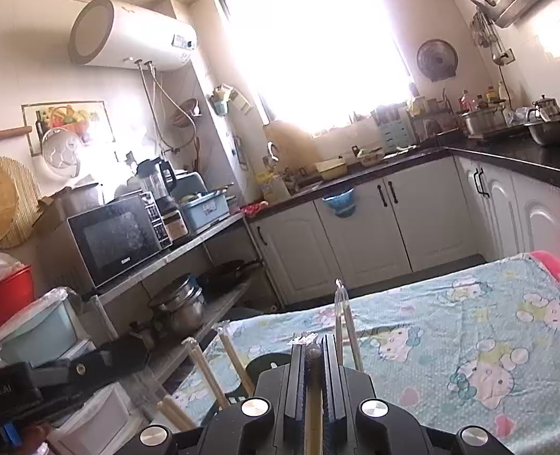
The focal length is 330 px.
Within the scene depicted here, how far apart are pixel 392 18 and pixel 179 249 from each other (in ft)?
6.887

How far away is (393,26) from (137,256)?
7.191ft

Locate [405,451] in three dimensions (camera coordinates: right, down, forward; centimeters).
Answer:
(2.7, 4.9, 5.5)

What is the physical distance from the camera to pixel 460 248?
1641mm

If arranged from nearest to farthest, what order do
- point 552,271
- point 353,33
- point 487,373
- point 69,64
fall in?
point 487,373, point 552,271, point 69,64, point 353,33

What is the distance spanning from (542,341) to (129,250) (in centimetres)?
126.1

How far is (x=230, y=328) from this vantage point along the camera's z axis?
794mm

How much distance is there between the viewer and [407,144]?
203.8 centimetres

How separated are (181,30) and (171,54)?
19.8 cm

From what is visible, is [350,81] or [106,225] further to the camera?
[350,81]

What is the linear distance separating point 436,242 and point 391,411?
1.819 metres

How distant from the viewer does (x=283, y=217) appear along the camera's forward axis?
1939mm

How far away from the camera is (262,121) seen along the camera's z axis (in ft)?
7.884

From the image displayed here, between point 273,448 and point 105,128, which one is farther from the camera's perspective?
point 105,128

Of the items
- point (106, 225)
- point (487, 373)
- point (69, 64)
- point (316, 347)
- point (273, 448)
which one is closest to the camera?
point (273, 448)

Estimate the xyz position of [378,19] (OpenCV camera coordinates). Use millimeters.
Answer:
(677, -1578, 1984)

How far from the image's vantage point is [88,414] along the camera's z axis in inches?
29.33

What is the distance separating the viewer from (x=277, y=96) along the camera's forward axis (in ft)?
7.892

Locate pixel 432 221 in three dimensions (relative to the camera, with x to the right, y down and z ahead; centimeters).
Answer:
(83.7, -5.0, 165.4)

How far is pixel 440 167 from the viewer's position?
5.165ft

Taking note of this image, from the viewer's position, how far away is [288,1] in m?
2.192

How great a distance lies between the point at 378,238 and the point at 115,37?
1.890 m

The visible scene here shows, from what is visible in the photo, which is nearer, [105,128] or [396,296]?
[396,296]
